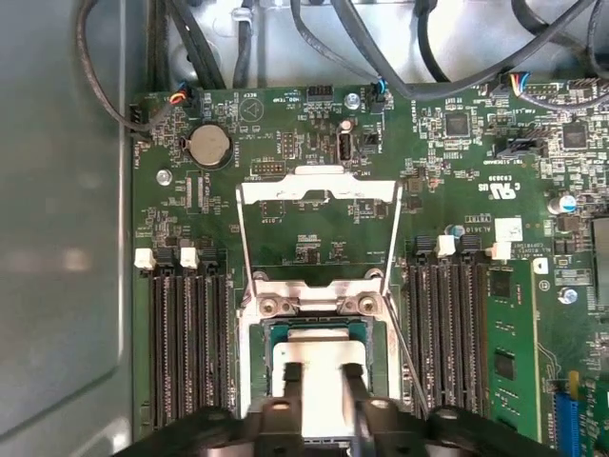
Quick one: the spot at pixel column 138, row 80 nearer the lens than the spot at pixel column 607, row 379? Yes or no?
no
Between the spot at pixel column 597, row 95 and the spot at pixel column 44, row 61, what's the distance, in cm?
It's about 24.4 cm.
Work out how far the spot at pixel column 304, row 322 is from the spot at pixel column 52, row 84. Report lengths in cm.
About 13.8 cm apart.
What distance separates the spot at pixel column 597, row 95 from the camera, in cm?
The spot at pixel column 597, row 95 sits about 18.7 cm away.
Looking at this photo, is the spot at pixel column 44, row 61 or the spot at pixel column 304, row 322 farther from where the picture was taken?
The spot at pixel column 304, row 322 is the farther one.
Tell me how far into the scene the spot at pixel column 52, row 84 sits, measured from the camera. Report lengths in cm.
Depth: 13.4 cm.
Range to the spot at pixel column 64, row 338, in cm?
About 13.6 cm.
